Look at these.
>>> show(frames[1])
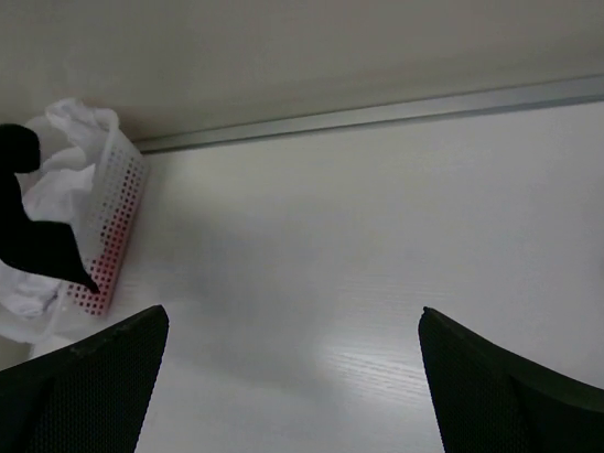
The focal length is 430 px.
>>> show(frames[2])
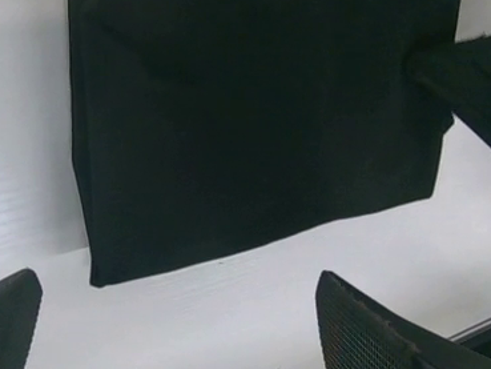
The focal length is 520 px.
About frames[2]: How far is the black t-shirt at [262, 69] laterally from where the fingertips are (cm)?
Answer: right 3.7 cm
